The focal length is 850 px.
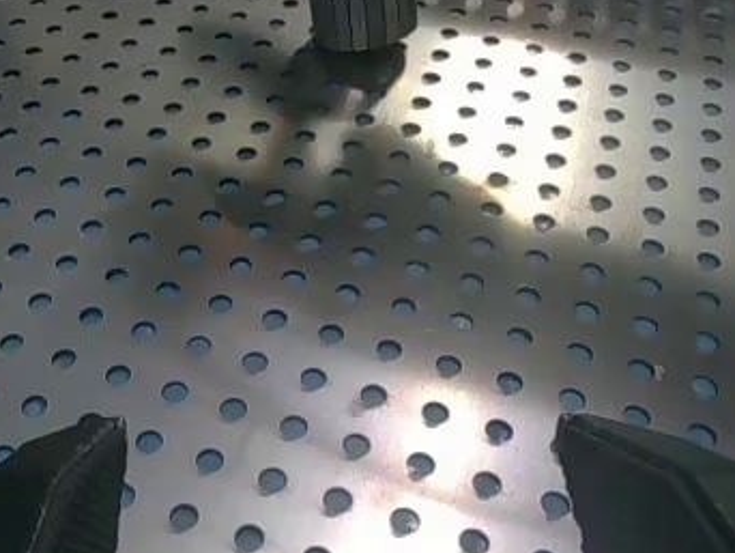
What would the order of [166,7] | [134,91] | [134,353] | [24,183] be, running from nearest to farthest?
1. [134,353]
2. [24,183]
3. [134,91]
4. [166,7]

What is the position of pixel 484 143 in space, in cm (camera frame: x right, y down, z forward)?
(3.5, -4.0, 27.3)

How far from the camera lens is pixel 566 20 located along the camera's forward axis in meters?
0.327

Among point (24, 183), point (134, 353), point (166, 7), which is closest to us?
point (134, 353)

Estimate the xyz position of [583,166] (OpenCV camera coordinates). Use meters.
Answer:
(0.064, -0.032, 0.268)

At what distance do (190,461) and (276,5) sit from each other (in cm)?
19.6

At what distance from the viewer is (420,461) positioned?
190 mm

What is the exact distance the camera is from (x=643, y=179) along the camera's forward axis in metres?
0.266

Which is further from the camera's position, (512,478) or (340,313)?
(340,313)

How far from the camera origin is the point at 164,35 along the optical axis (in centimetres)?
30.1

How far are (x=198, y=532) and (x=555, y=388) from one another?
9.2cm

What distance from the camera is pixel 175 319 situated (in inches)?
8.32

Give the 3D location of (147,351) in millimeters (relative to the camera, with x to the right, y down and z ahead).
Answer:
(-54, 18, 203)

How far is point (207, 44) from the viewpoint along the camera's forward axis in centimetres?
29.9

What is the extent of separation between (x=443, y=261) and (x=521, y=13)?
13.4 centimetres

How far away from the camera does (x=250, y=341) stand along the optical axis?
209 millimetres

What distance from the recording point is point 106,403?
191 millimetres

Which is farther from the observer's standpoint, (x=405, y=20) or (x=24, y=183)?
(x=405, y=20)

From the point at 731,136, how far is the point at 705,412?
112 millimetres

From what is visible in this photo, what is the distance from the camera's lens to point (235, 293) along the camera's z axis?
0.220 metres

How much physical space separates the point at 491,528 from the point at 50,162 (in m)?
0.166

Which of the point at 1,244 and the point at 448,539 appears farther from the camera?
the point at 1,244

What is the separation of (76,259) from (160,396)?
5.3 centimetres
